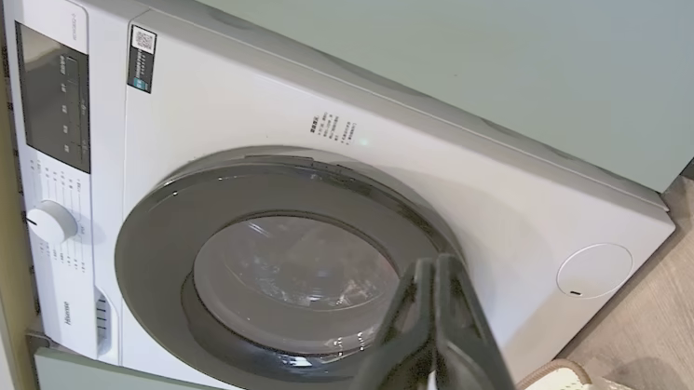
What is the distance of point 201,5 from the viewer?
19.54 inches

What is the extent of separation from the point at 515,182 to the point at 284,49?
0.309 metres

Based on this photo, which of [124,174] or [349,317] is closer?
[124,174]

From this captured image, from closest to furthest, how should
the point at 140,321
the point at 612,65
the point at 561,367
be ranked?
the point at 612,65, the point at 561,367, the point at 140,321

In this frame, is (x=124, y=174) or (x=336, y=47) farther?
(x=124, y=174)

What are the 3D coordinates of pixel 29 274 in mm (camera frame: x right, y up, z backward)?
(-463, -117, -744)

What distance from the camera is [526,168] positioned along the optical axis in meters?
0.530

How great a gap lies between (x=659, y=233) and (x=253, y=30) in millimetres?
583

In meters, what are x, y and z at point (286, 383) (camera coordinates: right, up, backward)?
(-0.098, -0.314, -0.778)

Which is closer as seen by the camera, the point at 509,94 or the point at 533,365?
the point at 509,94

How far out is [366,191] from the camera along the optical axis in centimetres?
52.7

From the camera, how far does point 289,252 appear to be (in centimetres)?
66.5

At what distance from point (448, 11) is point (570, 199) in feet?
0.941

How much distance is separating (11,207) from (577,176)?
29.19 inches

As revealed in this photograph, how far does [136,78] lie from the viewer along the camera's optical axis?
514 mm

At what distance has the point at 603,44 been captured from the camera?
440 mm

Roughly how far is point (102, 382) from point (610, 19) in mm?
939

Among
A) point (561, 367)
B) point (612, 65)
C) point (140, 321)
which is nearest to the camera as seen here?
point (612, 65)

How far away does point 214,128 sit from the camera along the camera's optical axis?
0.536 meters

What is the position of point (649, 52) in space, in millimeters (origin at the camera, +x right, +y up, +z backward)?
(325, 155, -439)

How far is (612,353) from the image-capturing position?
25.42 inches

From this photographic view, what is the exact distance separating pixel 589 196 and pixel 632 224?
0.090 metres

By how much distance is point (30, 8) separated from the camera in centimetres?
50.7
